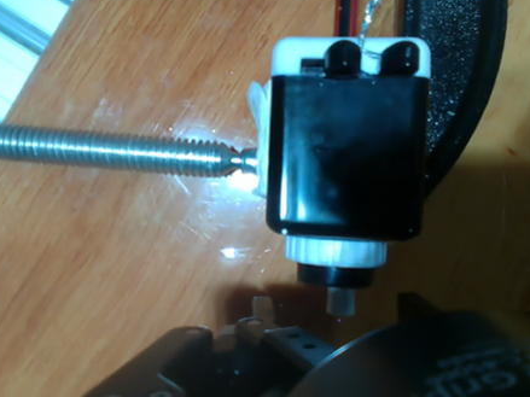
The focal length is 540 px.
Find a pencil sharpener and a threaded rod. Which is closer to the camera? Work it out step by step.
Pencil sharpener: pixel (343, 144), depth ≈ 15.2 cm
Threaded rod: pixel (54, 145), depth ≈ 22.1 cm
Comparison: 15.2 < 22.1
Closer: pencil sharpener
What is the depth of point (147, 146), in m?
0.218
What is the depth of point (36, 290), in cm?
24.6
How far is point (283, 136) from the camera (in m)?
0.154
